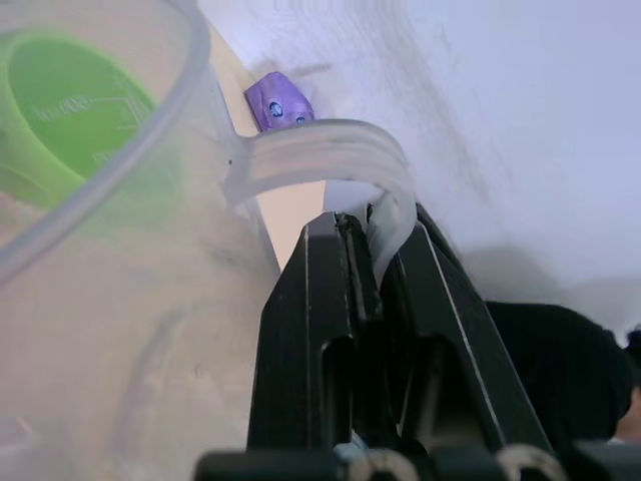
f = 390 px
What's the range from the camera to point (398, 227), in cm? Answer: about 6.6 centimetres
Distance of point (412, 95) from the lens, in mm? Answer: about 644 millimetres
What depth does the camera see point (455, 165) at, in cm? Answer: about 74.1 centimetres
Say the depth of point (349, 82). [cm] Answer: about 63.2 centimetres
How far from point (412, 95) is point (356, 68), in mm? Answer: about 105 millimetres
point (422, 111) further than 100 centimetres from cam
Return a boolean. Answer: false
